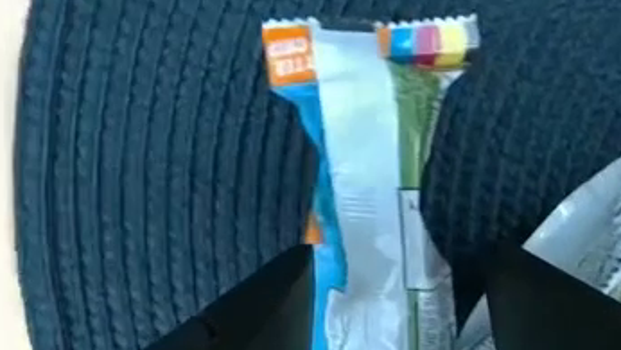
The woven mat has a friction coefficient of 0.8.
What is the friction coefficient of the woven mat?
0.8

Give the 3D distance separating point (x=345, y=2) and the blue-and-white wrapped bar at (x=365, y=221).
~4.7 cm

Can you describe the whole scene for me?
A shiny, colorful wrapper with blue, silver, green and orange areas lies on a dark blue woven mat. Two dark gripper fingers reach in from the bottom, one on each side of it. Part of another silvery item shows at the right edge, and a pale surface is visible along the left edge.

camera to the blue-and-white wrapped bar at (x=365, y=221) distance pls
Roughly 11.0 cm from the viewpoint.

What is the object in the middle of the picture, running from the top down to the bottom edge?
A wrapped snack bar

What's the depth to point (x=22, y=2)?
It's about 12.5 cm away.

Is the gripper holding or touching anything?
Its fingers are on either side of the wrapped bar, but it isn't clear whether they are touching it.

